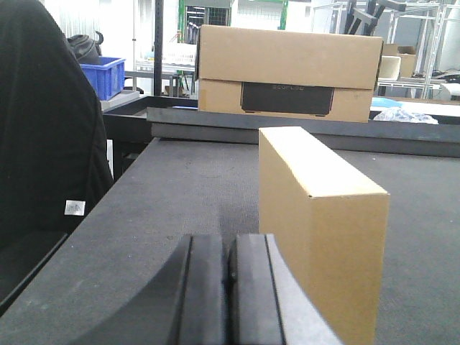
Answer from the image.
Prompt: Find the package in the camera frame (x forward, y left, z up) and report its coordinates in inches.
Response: [36.5, -3.8, 8.8]

